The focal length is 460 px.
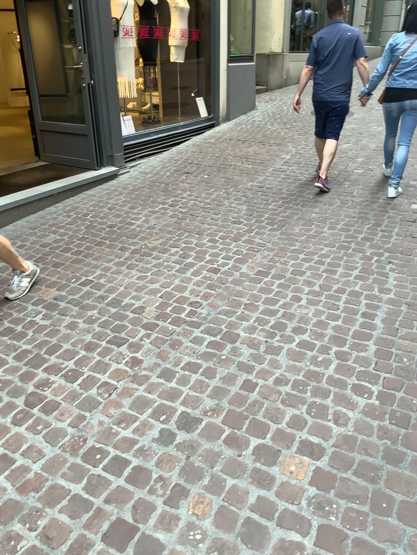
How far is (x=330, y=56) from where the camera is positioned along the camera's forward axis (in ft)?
14.0

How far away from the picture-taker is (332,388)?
2182 millimetres

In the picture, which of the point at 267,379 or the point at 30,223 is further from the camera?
the point at 30,223

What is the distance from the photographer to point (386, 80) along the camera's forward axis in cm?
408

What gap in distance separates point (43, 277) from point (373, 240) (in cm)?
248

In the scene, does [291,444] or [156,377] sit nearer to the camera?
[291,444]

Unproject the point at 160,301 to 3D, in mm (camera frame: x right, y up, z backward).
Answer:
(-299, -191, -2941)

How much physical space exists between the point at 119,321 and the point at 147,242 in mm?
1071

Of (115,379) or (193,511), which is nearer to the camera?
(193,511)

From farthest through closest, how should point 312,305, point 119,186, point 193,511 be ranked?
point 119,186
point 312,305
point 193,511

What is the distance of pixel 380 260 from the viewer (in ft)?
10.7

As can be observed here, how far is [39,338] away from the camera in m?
2.63

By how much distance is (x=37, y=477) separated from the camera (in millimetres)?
1829

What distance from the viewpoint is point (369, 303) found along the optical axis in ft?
9.18

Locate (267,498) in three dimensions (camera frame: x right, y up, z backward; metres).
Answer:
(0.22, -0.83, -1.69)

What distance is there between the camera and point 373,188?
463 centimetres

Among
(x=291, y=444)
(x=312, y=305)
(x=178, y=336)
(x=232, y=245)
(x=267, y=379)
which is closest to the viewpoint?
(x=291, y=444)

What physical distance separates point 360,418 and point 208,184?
11.1 ft

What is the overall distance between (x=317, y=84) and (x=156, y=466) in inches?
151

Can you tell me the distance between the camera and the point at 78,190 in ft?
15.9

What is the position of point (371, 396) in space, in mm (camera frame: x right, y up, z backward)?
(750, -575, -2113)

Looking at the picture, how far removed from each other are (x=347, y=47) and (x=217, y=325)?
3093mm

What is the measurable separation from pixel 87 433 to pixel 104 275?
1.44 meters
